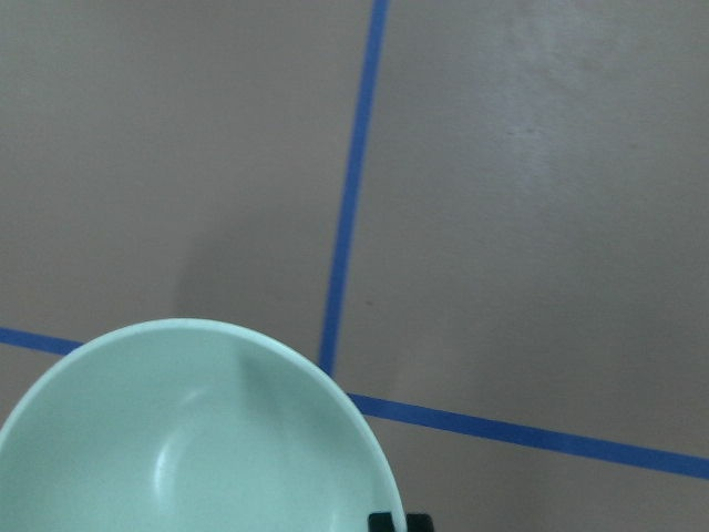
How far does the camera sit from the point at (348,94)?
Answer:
318 mm
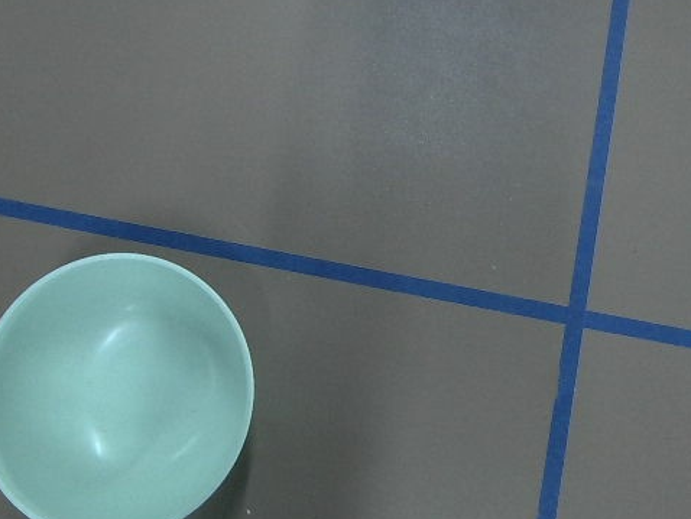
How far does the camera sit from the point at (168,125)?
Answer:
403 mm
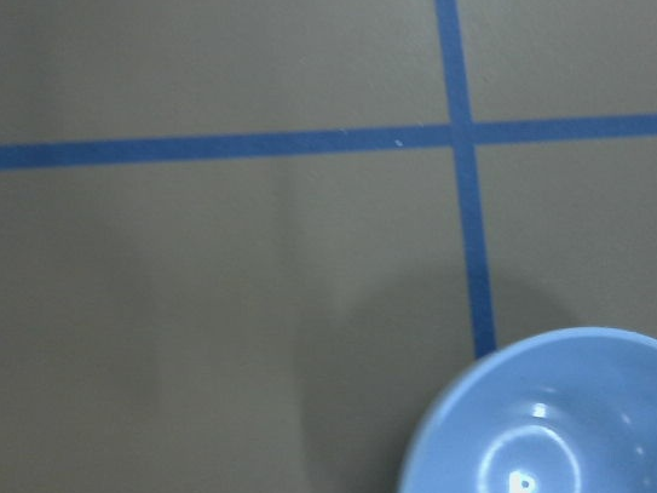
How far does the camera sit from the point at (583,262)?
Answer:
247 mm
